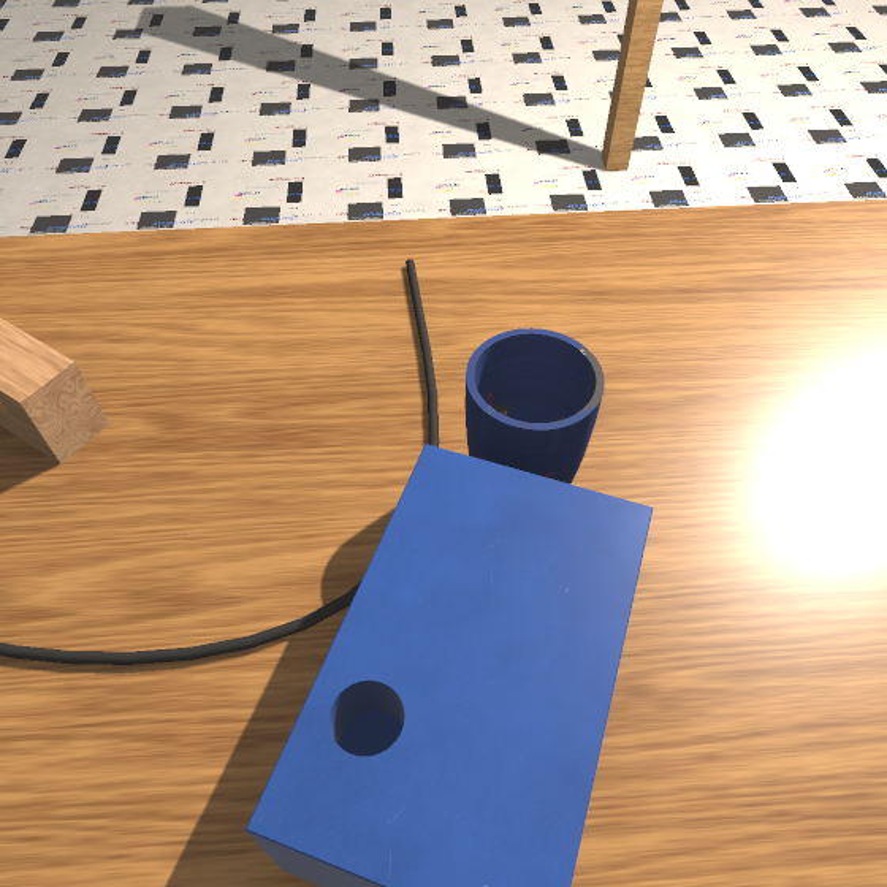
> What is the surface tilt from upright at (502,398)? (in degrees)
About 5 deg.
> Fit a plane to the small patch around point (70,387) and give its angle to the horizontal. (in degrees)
About 90 deg.
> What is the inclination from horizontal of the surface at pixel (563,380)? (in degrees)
About 88 deg.
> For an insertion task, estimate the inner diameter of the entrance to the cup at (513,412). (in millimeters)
About 55 mm.
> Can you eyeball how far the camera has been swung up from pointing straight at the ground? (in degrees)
About 38 deg.
